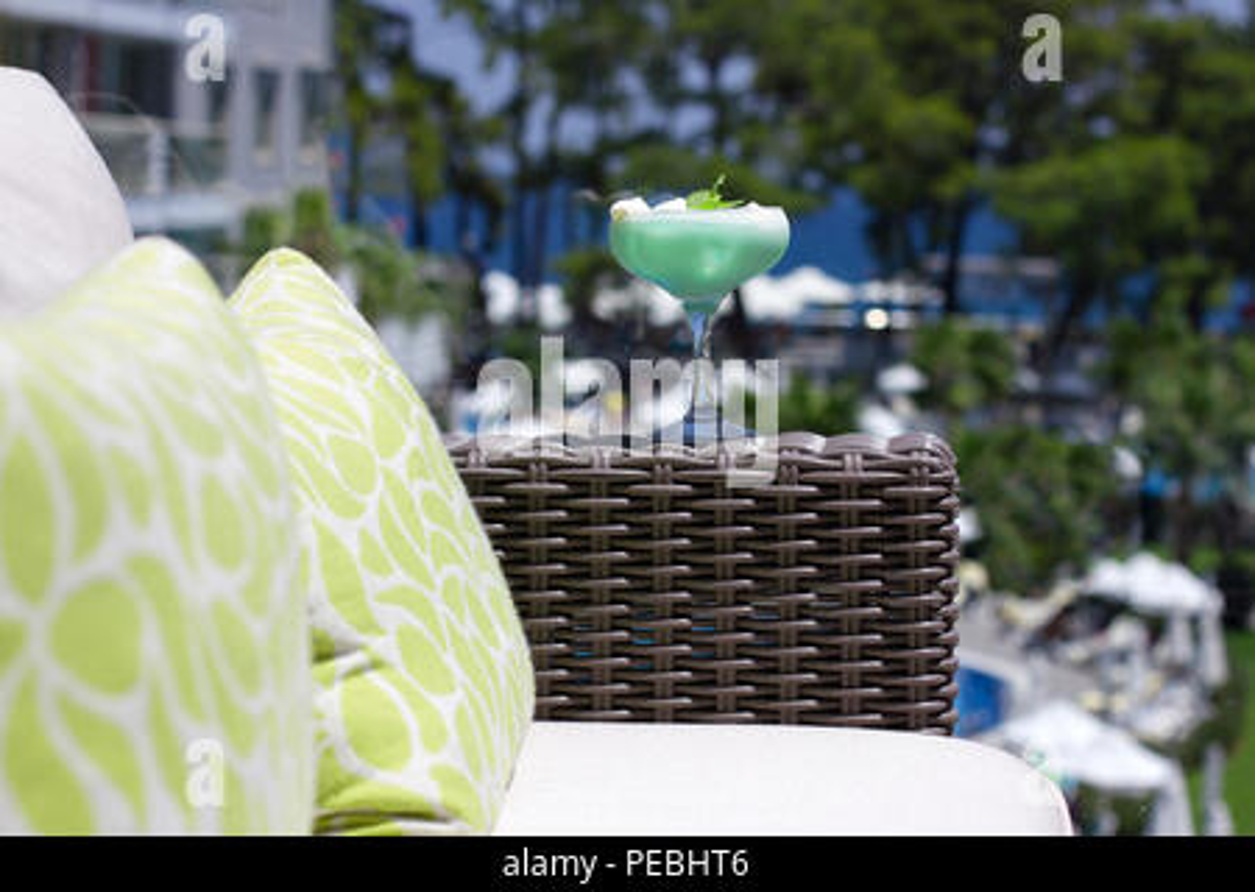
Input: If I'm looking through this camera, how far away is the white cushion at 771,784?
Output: 1.6 m.
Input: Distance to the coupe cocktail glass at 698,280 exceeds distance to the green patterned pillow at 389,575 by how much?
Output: 0.4 m.
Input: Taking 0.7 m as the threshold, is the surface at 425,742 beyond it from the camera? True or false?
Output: True.
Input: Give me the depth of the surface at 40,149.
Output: 1.6 m.
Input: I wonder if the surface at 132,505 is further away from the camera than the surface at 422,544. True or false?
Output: False.
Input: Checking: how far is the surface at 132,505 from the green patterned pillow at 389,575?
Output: 0.4 m.
